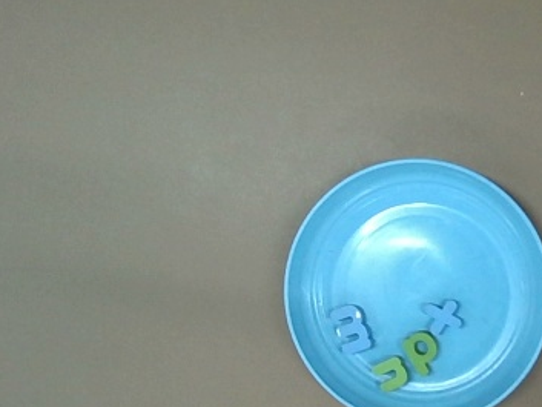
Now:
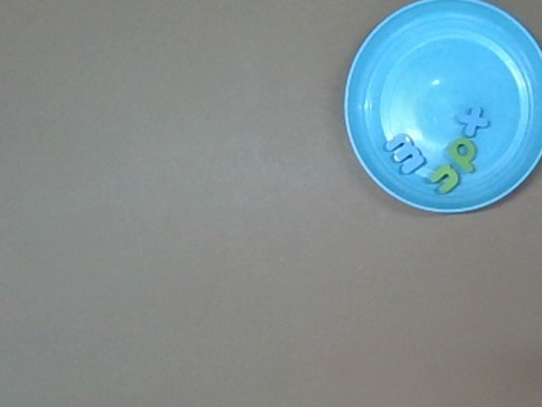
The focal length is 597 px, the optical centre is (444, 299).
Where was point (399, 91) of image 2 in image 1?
[363, 255]
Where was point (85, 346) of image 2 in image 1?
out of view
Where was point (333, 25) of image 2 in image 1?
[301, 157]
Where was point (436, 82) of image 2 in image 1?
[409, 257]
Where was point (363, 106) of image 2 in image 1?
[311, 266]
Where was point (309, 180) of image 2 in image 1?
[231, 331]
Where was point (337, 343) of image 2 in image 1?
out of view
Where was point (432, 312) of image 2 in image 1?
out of view
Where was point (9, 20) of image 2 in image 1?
out of view
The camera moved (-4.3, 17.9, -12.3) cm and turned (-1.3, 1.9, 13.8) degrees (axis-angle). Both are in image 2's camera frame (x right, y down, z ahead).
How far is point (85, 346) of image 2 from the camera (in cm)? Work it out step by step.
Same point in image 1: out of view, so can't triangulate
Estimated depth: about 63.7 cm
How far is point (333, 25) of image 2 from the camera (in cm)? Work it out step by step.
Same point in image 1: (301, 157)
Lens distortion: small
With the camera's turn undone = (301, 157) rotated by (1.3, -1.9, -13.8) degrees = (247, 183)
Parallax in y = 183 - 25 = 158 px
Pixels from centre = 183 - 299 = -116 px
Depth = (focal length * move down - pixels from centre * move ahead) / parallax = (597 * 17.9 - (-116) * (-12.3)) / 158 = (10686.3 - 1426.8) / 158 = 9259.5 / 158 = 58.6 cm
